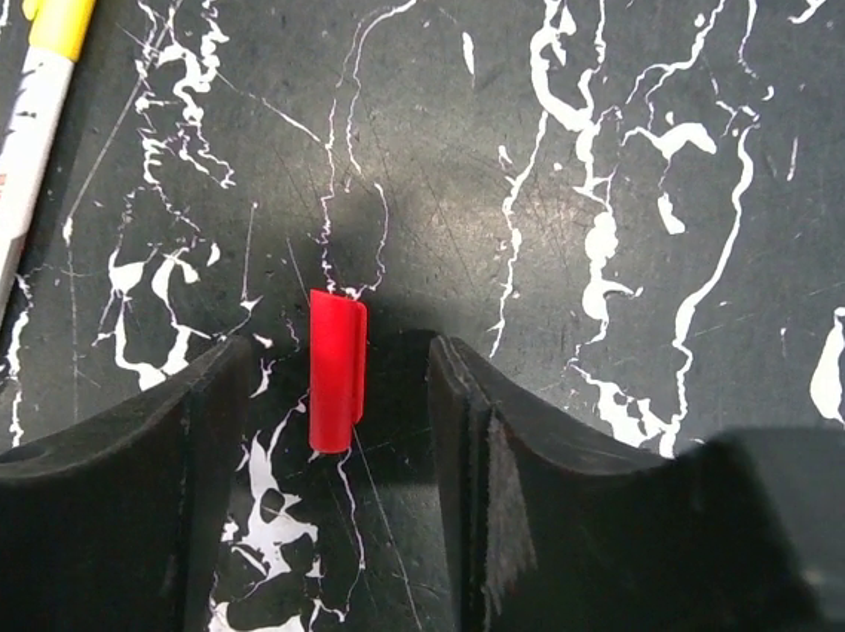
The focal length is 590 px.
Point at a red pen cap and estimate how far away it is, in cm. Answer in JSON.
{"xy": [337, 319], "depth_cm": 14.7}
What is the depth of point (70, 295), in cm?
15.6
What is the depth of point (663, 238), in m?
0.156
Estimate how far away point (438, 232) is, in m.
0.155
